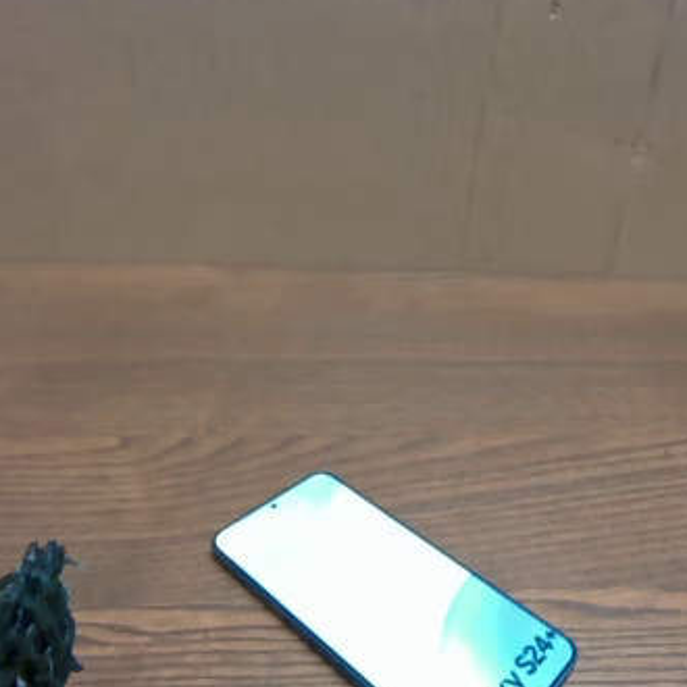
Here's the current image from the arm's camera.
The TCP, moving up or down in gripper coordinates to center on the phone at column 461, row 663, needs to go 15.4 cm down.
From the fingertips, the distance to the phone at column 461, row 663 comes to 19.6 cm.
